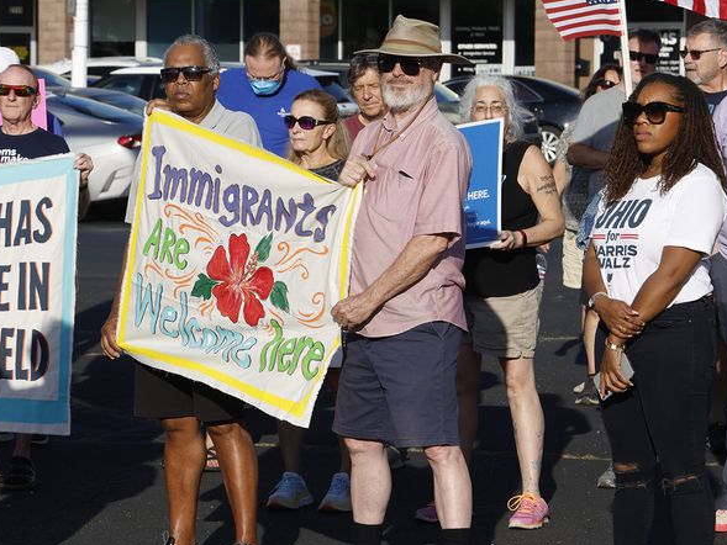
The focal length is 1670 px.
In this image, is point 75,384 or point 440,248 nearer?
point 440,248

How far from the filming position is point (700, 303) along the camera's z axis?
5.47 metres

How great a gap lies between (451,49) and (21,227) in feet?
102

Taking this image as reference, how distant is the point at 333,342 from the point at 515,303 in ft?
4.63

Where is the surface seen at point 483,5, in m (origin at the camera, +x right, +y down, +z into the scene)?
(2.69, -6.02, 37.83)

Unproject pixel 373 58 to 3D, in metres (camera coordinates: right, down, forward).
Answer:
(0.05, -1.01, 7.88)

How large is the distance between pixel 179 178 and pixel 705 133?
1944 mm

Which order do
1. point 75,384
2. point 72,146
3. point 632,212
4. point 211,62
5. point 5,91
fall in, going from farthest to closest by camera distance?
point 72,146
point 75,384
point 5,91
point 211,62
point 632,212

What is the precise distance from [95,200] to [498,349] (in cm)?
1240

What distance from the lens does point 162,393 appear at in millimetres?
6232

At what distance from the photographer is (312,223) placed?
6049mm

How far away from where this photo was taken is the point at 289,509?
7.28m

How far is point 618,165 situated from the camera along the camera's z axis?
561 centimetres

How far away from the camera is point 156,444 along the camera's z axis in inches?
333

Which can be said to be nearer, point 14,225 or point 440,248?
point 440,248

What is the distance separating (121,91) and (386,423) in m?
17.4

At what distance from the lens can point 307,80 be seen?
8524mm

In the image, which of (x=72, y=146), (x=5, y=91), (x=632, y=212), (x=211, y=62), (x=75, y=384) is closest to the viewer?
(x=632, y=212)

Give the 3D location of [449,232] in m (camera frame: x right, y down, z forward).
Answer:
(0.29, -0.13, 5.64)

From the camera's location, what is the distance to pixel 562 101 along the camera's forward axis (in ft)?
86.8

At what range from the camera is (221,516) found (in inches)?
283

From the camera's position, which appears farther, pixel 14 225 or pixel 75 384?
pixel 75 384

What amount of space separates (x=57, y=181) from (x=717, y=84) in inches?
125
